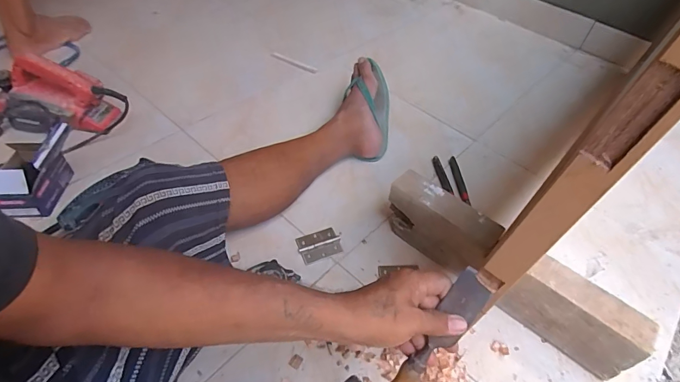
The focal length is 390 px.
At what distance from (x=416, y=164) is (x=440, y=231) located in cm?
23.4

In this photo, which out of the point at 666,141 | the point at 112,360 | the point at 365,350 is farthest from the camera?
the point at 666,141

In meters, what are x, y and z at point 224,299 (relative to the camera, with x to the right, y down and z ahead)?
(-0.107, 0.102, 0.370)

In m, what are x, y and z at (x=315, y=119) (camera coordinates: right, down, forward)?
(-0.065, -0.191, 1.043)

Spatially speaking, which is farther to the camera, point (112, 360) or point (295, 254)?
point (295, 254)

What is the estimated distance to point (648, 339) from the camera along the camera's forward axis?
529 millimetres

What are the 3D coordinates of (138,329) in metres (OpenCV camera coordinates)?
(-0.179, 0.123, 0.355)

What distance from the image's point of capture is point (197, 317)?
0.364 metres

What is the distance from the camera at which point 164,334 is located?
0.364m

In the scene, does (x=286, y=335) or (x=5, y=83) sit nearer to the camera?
(x=286, y=335)

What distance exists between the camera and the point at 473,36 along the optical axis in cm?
126.6

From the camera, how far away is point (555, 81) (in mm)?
1162

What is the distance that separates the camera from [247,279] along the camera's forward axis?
387 millimetres

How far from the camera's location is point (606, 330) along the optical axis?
549 mm

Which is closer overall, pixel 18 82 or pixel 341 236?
pixel 341 236

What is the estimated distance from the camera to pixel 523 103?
42.40 inches

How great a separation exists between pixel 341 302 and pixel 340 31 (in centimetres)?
111.5

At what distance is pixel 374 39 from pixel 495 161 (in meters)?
0.581

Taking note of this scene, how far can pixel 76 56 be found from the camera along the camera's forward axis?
3.683 ft

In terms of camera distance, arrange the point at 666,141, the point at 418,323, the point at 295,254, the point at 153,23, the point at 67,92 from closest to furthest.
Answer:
the point at 418,323 → the point at 295,254 → the point at 67,92 → the point at 666,141 → the point at 153,23

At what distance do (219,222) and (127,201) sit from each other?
136mm

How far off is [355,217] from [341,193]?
0.222 ft

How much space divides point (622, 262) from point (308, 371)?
2.055ft
